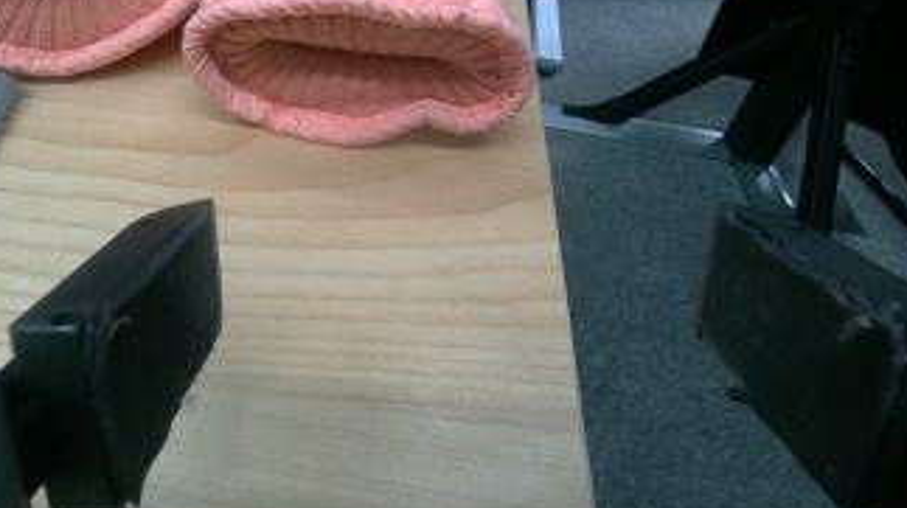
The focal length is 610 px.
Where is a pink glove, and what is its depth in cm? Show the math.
Position in the image: (355, 46)
Edge pixels: (200, 8), (501, 8)
Size in the image = 501 − 200 = 301 px
Real size ≈ 8.1 cm
Distance from the camera = focal length × real size / size in the image = 610 × 8.1 / 301 = 16.4 cm
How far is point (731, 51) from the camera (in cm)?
111.2
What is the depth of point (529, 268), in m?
0.16
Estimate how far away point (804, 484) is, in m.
0.75
